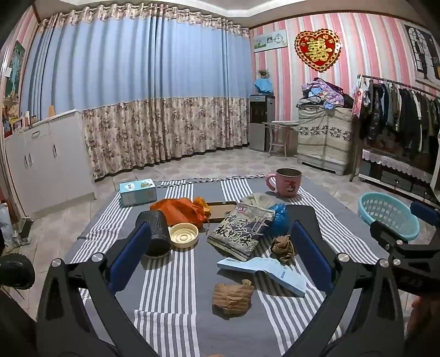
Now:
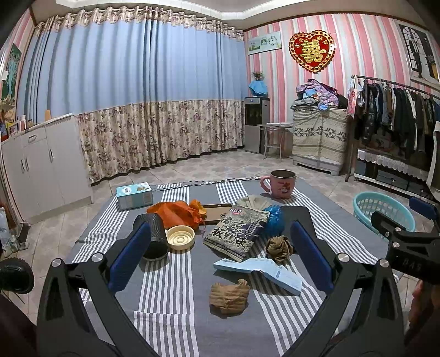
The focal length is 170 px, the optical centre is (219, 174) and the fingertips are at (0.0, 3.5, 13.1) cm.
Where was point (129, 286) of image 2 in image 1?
[129, 285]
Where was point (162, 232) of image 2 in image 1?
[165, 229]
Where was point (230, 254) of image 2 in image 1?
[234, 253]
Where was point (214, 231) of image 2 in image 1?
[219, 229]
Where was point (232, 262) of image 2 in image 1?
[236, 261]
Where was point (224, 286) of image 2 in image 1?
[227, 286]
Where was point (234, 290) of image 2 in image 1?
[238, 290]
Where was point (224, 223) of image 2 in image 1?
[229, 221]
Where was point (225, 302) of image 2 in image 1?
[229, 303]
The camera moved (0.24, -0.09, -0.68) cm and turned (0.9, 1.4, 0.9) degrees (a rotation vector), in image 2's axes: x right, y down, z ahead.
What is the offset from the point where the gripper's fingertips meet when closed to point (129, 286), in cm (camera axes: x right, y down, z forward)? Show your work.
Match in image 1: (129, 285)
Lens distortion: too large to triangulate
Estimated depth ≈ 20.4 cm
Right of the camera ≈ -14.8 cm
Down from the camera ≈ 18.3 cm
From the fingertips = (right, down, depth) - fingertips = (-14.8, 18.3, 20.4) - (0.0, 3.5, 13.1) = (-14.8, 14.8, 7.3) cm
Is that point where the fingertips would close? no
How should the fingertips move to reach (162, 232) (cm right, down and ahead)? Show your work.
Match in image 1: (165, 229)
Lens distortion: small
Without the rotation = (165, 229) rotated by (-0.9, -1.4, -0.9) degrees = (161, 233)
Parallax in x = 161 - 162 = -1 px, too small to triangulate
Estimated depth ≈ 28.3 cm
Right of the camera ≈ -10.4 cm
Down from the camera ≈ 10.4 cm
From the fingertips = (right, down, depth) - fingertips = (-10.4, 10.4, 28.3) - (0.0, 3.5, 13.1) = (-10.4, 6.9, 15.2) cm
Is that point where the fingertips would close? no
